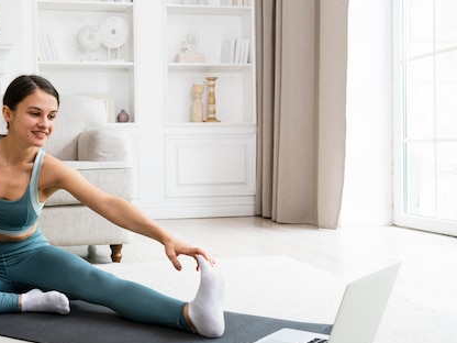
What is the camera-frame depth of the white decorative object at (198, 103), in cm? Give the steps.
Opposite edges: (198, 83), (197, 122)
Actual size parallel to the image plane ~ 28.4 cm
Size in pixels = sqrt((198 - 197)**2 + (122 - 83)**2) = 39 px
Focal length ~ 680 px
Distance = focal length * actual size / size in pixels = 680 * 28.4 / 39 = 495.2 cm
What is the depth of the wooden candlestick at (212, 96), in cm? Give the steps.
Opposite edges: (212, 76), (212, 122)
Actual size parallel to the image plane ~ 33.7 cm
Size in pixels = 122 - 76 = 46 px
Distance = focal length * actual size / size in pixels = 680 * 33.7 / 46 = 498.2 cm
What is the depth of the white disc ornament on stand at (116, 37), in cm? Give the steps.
Opposite edges: (117, 16), (117, 58)
Actual size parallel to the image plane ~ 30.0 cm
Size in pixels = 58 - 16 = 42 px
Distance = focal length * actual size / size in pixels = 680 * 30.0 / 42 = 485.7 cm
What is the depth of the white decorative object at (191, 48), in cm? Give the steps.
Opposite edges: (174, 58), (205, 58)
Actual size parallel to the image plane ~ 22.8 cm
Size in pixels = 205 - 174 = 31 px
Distance = focal length * actual size / size in pixels = 680 * 22.8 / 31 = 500.1 cm
